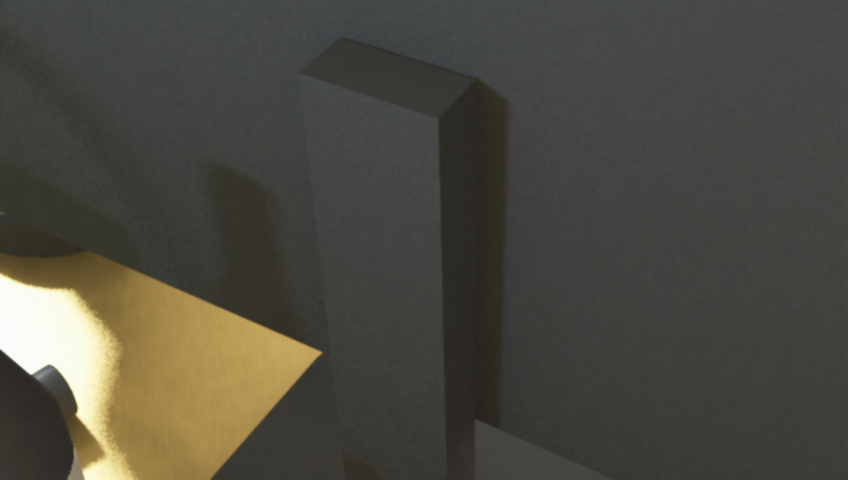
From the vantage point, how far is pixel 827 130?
0.35m

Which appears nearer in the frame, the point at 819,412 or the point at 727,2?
the point at 727,2

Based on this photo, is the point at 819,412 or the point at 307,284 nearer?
the point at 819,412

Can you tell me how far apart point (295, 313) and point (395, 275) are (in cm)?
11.2

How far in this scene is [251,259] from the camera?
541 millimetres

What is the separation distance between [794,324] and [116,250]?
341 millimetres

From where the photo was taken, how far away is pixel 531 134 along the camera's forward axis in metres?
0.41

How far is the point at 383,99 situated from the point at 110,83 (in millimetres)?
171

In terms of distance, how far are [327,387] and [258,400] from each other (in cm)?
4.0

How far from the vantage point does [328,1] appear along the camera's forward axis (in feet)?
1.38

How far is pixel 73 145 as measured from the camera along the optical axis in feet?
1.84

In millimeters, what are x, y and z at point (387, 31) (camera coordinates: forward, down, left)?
(414, -72, 13)

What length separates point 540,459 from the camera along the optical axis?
2.039 ft

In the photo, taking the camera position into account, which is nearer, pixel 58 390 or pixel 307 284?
pixel 307 284

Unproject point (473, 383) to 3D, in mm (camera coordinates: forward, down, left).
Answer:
(505, 60, -21)

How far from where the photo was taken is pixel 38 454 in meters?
0.47

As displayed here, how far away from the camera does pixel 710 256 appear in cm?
39.9

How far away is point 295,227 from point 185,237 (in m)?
0.07

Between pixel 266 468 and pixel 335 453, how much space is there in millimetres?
36

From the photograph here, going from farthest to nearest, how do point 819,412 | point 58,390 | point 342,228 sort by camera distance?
1. point 58,390
2. point 342,228
3. point 819,412

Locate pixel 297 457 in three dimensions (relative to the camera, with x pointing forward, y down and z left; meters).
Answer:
(0.627, 0.113, 0.066)

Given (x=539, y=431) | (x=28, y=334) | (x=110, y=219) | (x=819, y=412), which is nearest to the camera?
(x=819, y=412)

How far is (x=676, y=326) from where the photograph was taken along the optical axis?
427mm
